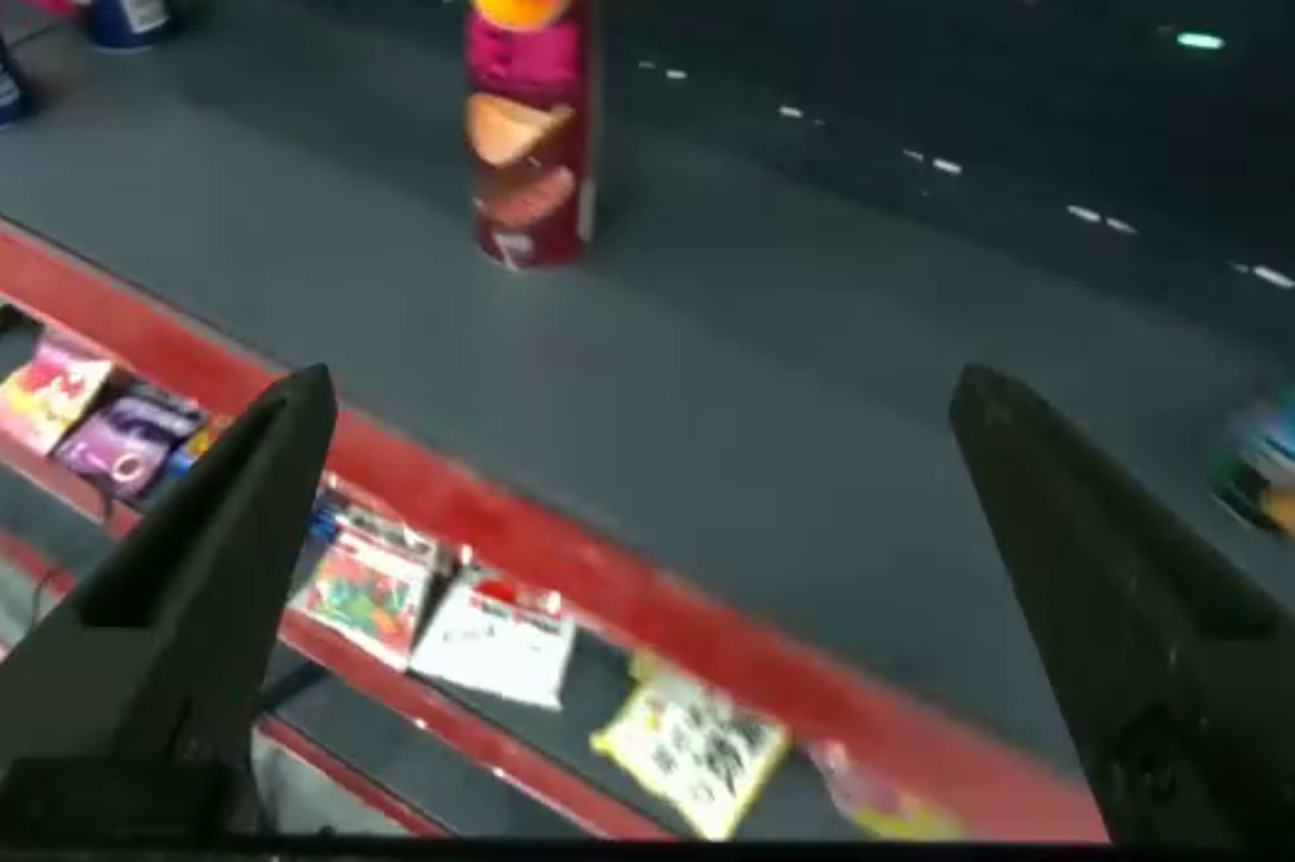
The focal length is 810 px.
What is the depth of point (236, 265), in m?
0.434
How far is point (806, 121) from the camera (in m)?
0.499
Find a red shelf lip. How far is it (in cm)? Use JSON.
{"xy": [1012, 799], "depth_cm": 30.6}
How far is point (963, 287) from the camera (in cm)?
46.2
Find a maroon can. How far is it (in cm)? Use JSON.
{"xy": [527, 33], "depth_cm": 33.3}
